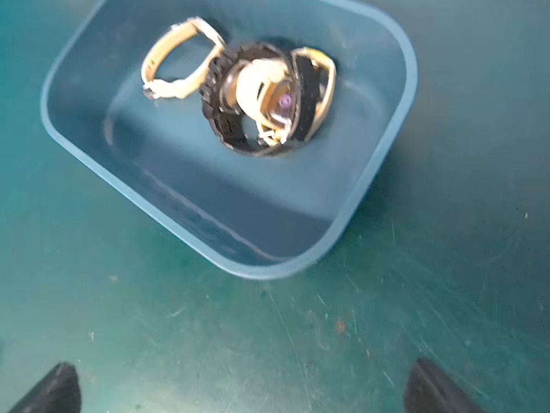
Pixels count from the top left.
(1) What's the distance from my viewpoint to the surface at (146, 146)? (Unit: mm) Digits only.
Solution: 311
(2) Determine whether the surface at (46, 180) is located at a distance greater than 700 mm from the camera.
Solution: Nope.
(3) Find the distance between the surface at (199, 202) and the camera. (Unit: mm) Digits only.
Solution: 288
(4) For this photo, is the surface at (519, 359) or the surface at (65, 125) closer to the camera?
Solution: surface at (519, 359)
(5) Please tell me the depth of the surface at (457, 208) as seen from the camera. (Unit: mm) Digits only.
Solution: 255
(6) How far is the surface at (430, 322) from me, looking through this camera? (Unit: mm) Digits only.
Solution: 240
